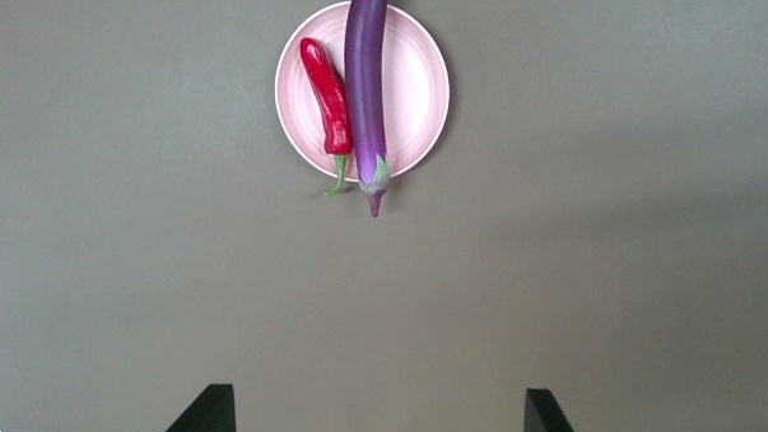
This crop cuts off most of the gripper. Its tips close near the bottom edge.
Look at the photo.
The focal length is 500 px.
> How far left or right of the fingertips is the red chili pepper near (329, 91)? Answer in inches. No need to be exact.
3 to the left
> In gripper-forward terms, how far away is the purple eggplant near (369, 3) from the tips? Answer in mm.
348
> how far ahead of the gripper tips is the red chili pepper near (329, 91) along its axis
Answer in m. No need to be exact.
0.39
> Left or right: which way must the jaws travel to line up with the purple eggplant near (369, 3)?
left
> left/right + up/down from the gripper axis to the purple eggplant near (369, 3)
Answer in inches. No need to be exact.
1 to the left, then 10 up
